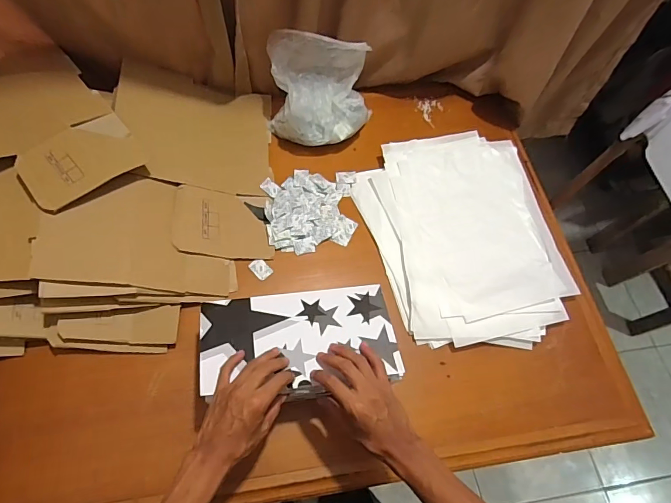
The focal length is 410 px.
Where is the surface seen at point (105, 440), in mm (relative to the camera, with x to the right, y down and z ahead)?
(-363, 298, 608)

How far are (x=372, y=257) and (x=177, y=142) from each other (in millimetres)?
436

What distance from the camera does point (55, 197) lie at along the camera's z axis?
0.624 m

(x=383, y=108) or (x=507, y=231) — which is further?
(x=383, y=108)

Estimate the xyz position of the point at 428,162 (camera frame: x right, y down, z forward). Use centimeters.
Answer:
(18.7, -18.3, 88.4)

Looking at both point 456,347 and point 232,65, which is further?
point 232,65

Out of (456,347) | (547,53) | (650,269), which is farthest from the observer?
(650,269)

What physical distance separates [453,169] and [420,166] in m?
0.069

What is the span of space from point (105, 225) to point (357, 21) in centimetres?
59.5

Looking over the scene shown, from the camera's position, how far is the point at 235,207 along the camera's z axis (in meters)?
0.785

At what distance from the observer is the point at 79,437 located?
1.967 feet

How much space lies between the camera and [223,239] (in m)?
0.751

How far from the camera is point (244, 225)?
77.3cm

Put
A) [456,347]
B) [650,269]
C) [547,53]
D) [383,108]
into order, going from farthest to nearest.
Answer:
[650,269] > [383,108] > [547,53] > [456,347]

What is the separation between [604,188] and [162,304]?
6.542 ft

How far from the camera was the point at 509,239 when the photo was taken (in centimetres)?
82.4

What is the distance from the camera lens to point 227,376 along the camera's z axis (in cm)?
53.1

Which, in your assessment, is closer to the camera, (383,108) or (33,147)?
(33,147)

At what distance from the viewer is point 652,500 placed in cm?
146.2

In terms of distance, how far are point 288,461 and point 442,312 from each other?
1.163 feet

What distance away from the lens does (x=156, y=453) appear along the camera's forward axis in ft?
2.040

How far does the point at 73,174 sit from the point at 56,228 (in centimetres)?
9.7

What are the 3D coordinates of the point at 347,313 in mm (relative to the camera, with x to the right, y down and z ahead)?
(15, 94, 625)
